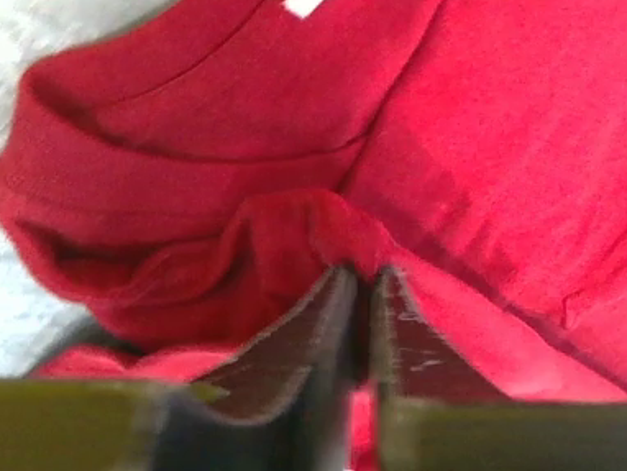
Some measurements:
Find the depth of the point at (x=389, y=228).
The camera is 23.2 centimetres from the point at (x=389, y=228).

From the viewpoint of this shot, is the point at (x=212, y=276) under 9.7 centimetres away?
no

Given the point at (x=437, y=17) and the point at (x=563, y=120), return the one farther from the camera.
The point at (x=563, y=120), I'd say.

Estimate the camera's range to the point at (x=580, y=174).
25.6 centimetres from the camera.

